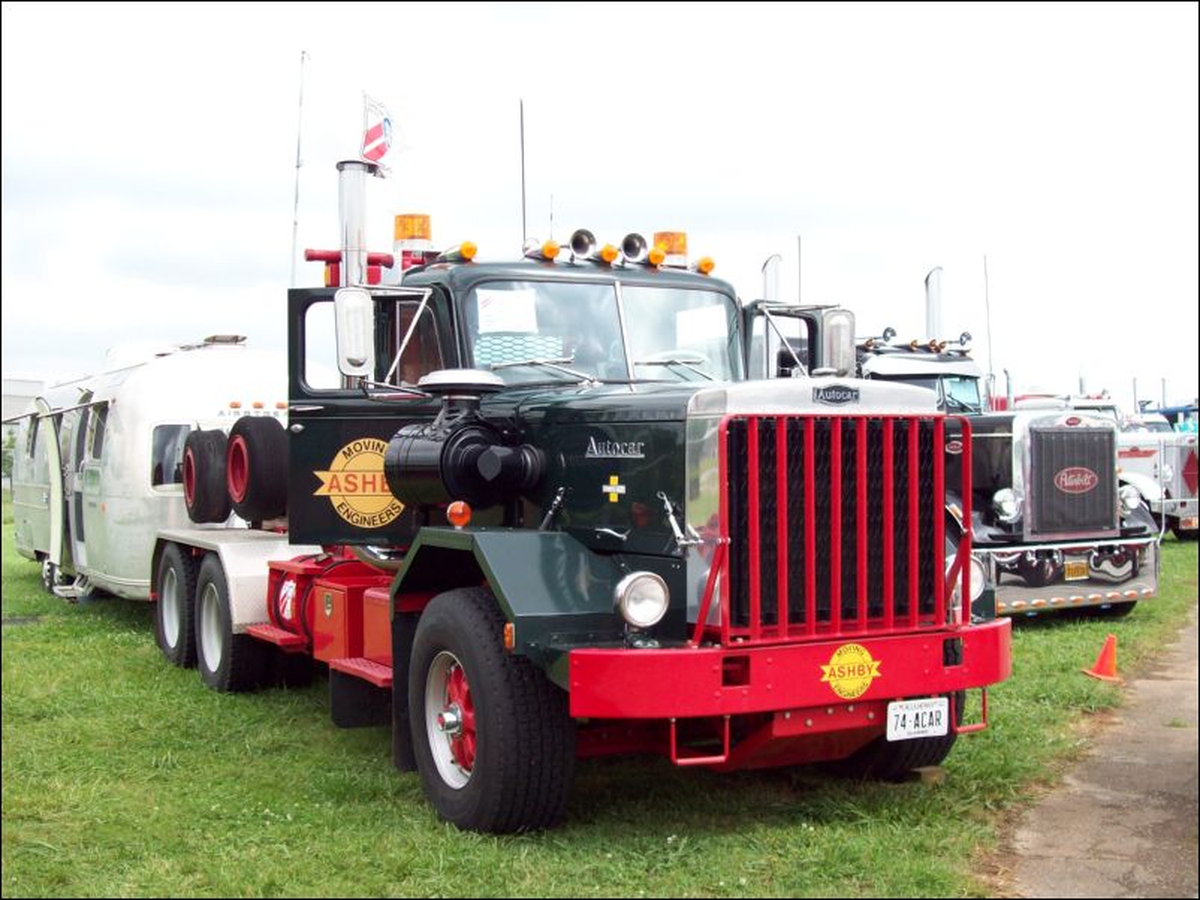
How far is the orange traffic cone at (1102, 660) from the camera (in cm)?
925.0
